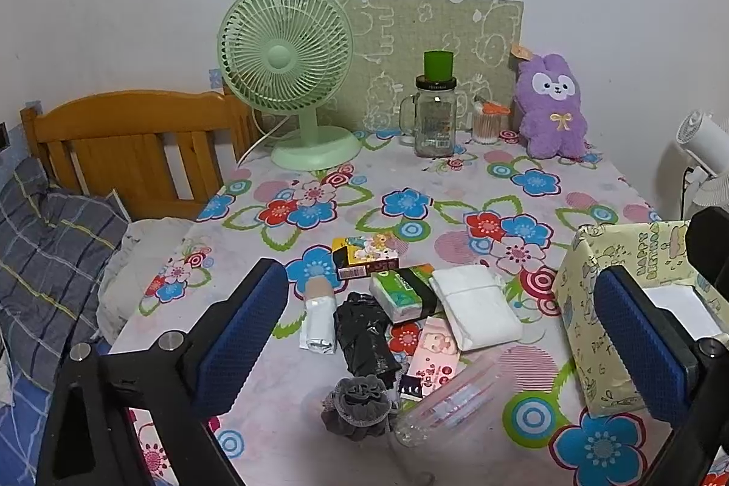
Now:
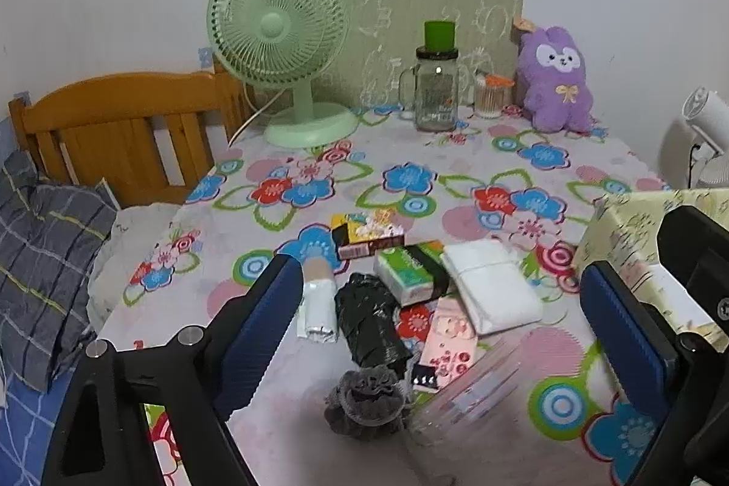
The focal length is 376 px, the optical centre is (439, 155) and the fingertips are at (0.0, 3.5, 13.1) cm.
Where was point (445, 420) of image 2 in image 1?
[426, 424]
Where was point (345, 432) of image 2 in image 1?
[339, 432]
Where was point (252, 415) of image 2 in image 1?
[257, 415]
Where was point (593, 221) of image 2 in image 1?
[571, 250]
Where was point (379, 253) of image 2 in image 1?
[374, 275]
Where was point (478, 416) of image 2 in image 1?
[455, 422]
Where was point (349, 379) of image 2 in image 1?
[343, 386]
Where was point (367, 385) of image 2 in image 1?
[358, 391]
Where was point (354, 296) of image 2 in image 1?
[351, 313]
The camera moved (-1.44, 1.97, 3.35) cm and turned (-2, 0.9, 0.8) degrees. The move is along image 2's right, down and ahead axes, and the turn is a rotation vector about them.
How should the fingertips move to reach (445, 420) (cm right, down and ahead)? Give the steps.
Match in image 1: (426, 424)
Lens distortion: too large to triangulate
Depth by eye ≈ 20.0 cm
Right of the camera ≈ 0.4 cm
Down from the camera ≈ 17.2 cm
From the fingertips = (right, down, depth) - fingertips = (0.4, 17.2, 20.0) - (0.0, 3.5, 13.1) = (0.4, 13.7, 6.9) cm
Between the fingers? no
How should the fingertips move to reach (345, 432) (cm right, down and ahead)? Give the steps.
Match in image 1: (339, 432)
Lens distortion: too large to triangulate
Depth by eye ≈ 19.4 cm
Right of the camera ≈ -6.2 cm
Down from the camera ≈ 18.4 cm
From the fingertips = (right, down, depth) - fingertips = (-6.2, 18.4, 19.4) - (0.0, 3.5, 13.1) = (-6.2, 14.9, 6.3) cm
Between the fingers? no
